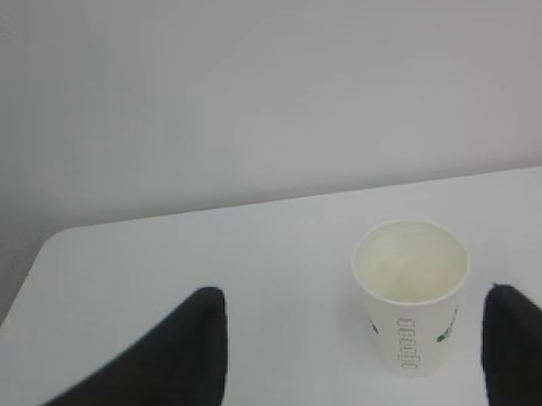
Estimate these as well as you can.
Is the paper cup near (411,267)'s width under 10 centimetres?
Yes
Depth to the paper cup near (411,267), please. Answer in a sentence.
The depth is 45.3 centimetres.
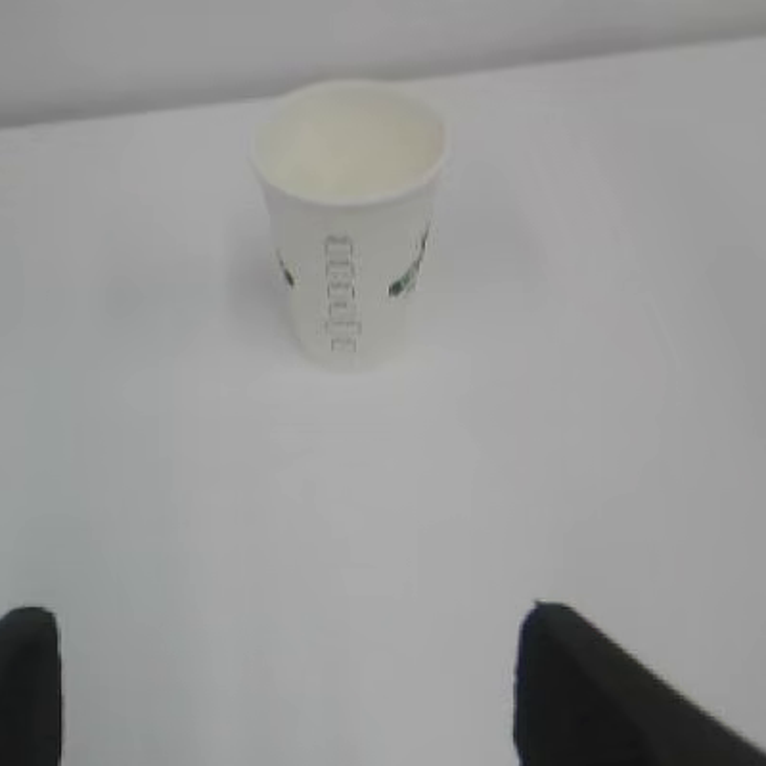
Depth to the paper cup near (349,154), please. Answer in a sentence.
The depth is 45.8 centimetres.
